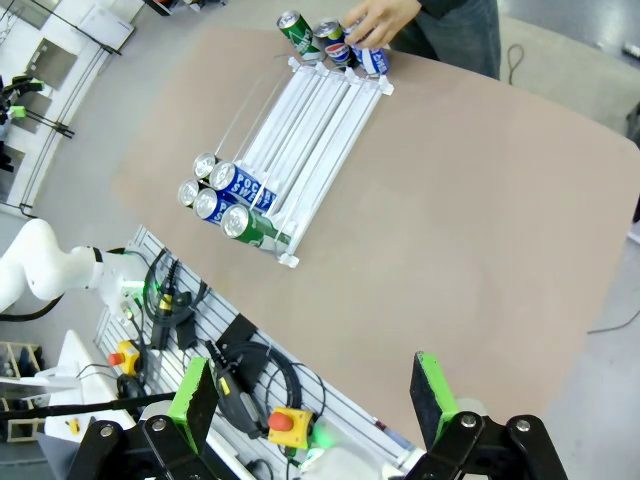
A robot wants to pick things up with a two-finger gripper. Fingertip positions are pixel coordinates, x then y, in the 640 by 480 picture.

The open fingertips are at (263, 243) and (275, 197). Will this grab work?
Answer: No

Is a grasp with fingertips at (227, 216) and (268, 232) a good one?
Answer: Yes

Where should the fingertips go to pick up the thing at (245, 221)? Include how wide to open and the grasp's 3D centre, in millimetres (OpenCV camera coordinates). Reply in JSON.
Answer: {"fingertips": [[239, 245], [253, 206]], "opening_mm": 64, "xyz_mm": [-115, -36, 554]}

